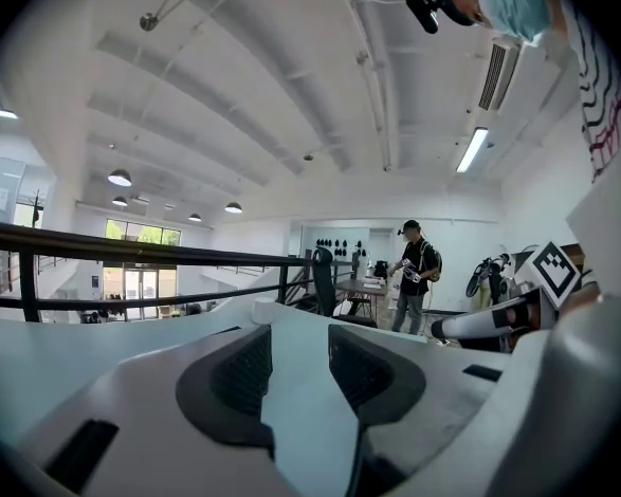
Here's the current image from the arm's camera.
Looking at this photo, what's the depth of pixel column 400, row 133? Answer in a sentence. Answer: From the lens, pixel column 400, row 133 is about 2.60 m away.
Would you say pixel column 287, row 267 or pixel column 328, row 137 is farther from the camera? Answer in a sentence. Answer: Between pixel column 328, row 137 and pixel column 287, row 267, the one that lies farther from the camera is pixel column 328, row 137.
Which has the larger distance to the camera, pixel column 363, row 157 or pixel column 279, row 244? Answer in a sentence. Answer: Comparing how far pixel column 363, row 157 and pixel column 279, row 244 are from the camera, the farther is pixel column 279, row 244.
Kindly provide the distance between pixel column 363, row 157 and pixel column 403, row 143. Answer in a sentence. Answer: The direct distance between pixel column 363, row 157 and pixel column 403, row 143 works out to 1.13 m.
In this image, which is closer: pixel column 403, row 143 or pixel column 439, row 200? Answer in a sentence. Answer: When pixel column 403, row 143 and pixel column 439, row 200 are compared by distance to the camera, the closer is pixel column 403, row 143.
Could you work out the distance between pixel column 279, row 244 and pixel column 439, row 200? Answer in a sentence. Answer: As the crow flies, pixel column 279, row 244 to pixel column 439, row 200 is 4.81 m.
